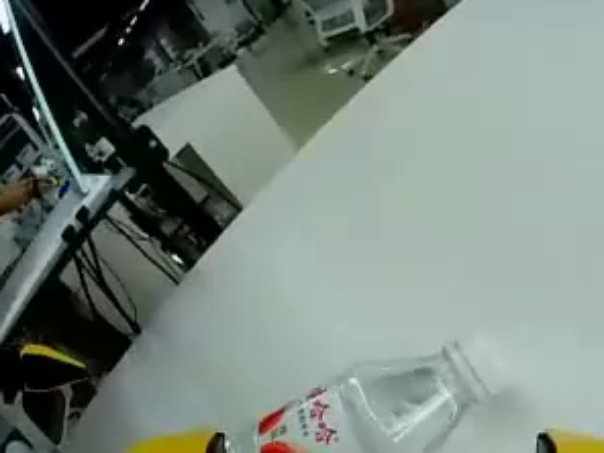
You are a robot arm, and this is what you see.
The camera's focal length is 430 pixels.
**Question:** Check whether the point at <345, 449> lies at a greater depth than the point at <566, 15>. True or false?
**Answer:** false

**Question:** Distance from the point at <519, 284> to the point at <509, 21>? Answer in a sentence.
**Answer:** The distance from the point at <509, 21> to the point at <519, 284> is 45.4 centimeters.

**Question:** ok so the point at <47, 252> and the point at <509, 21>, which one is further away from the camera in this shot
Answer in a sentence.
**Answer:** Of the point at <47, 252> and the point at <509, 21>, the more remote from the camera is the point at <509, 21>.

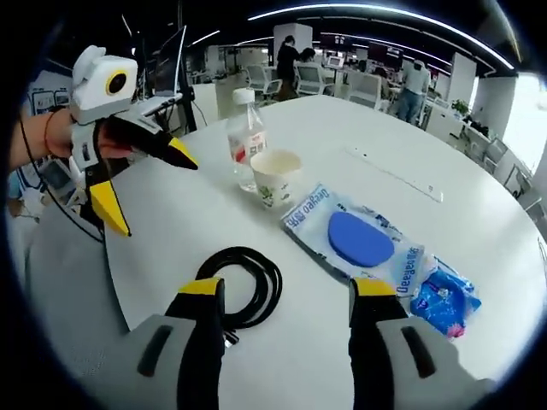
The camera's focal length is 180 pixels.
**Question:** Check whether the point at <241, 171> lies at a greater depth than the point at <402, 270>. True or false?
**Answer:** true

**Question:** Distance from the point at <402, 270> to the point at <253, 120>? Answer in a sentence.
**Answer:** The distance from the point at <253, 120> to the point at <402, 270> is 29.7 centimeters.

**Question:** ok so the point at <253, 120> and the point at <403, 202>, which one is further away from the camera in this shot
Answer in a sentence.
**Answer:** Of the point at <253, 120> and the point at <403, 202>, the more remote from the camera is the point at <403, 202>.

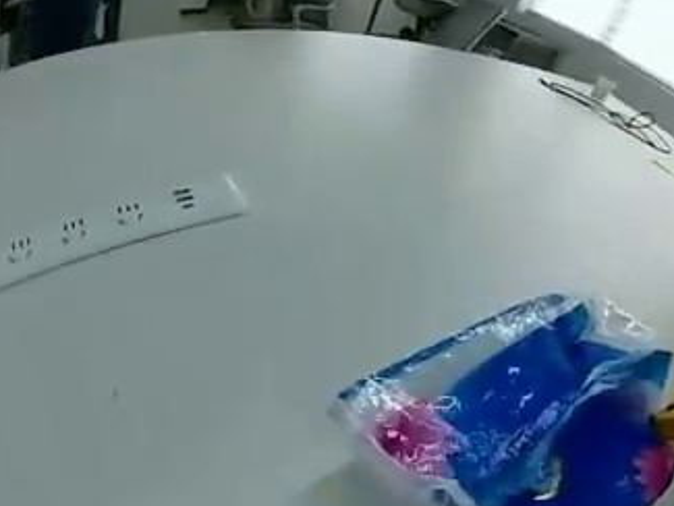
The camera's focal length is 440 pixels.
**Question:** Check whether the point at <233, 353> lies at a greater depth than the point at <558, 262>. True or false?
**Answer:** false

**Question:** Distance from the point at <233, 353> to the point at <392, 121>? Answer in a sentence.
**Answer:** The distance from the point at <392, 121> to the point at <233, 353> is 35.2 centimeters.

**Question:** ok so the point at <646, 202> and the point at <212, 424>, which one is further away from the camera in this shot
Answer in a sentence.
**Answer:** Of the point at <646, 202> and the point at <212, 424>, the more remote from the camera is the point at <646, 202>.

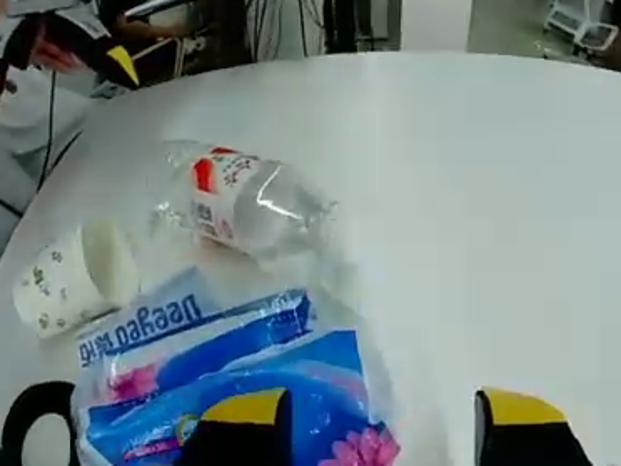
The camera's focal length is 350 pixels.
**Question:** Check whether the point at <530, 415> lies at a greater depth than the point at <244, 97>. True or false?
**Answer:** false

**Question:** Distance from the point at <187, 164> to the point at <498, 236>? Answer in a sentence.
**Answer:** The distance from the point at <498, 236> to the point at <187, 164> is 21.3 centimeters.

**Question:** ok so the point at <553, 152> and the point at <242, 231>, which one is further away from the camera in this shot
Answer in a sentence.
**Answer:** Of the point at <553, 152> and the point at <242, 231>, the more remote from the camera is the point at <553, 152>.

